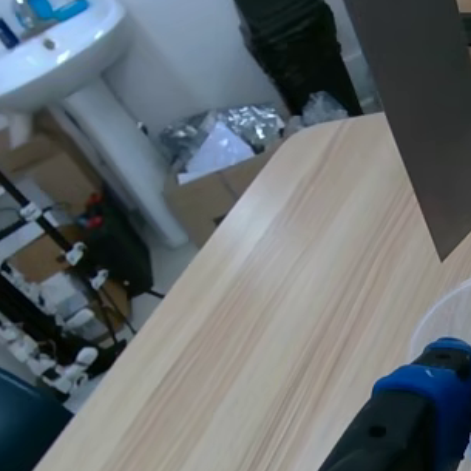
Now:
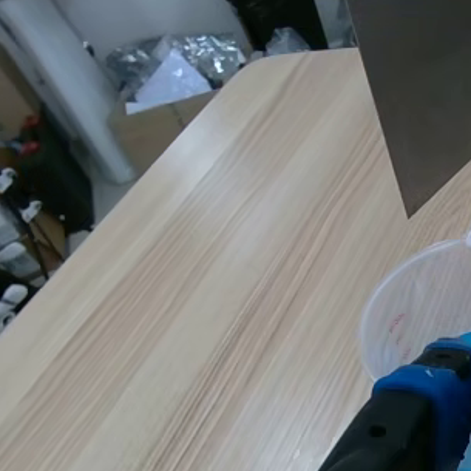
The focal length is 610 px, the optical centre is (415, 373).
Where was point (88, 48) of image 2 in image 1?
[143, 128]
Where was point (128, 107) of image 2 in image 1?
[180, 177]
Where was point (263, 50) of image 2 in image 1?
[300, 114]
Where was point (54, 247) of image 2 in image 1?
[119, 311]
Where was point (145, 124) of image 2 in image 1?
[196, 191]
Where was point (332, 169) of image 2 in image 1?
[374, 221]
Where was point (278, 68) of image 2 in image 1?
[319, 137]
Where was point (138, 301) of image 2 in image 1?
[213, 350]
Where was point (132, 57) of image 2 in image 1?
[182, 133]
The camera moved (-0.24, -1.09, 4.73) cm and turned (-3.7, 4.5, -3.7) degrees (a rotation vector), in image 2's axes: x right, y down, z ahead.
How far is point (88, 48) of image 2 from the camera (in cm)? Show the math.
Match in image 1: (143, 128)
Lens distortion: too large to triangulate
Depth ~ 209.1 cm
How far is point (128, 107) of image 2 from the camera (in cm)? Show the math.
Match in image 1: (180, 177)
Lens distortion: small
With the camera's turn undone = (180, 177) rotated by (3.7, -4.5, 3.7) degrees = (132, 108)
Parallax in x = 132 - 128 = 4 px, too small to triangulate
Depth ~ 200.6 cm
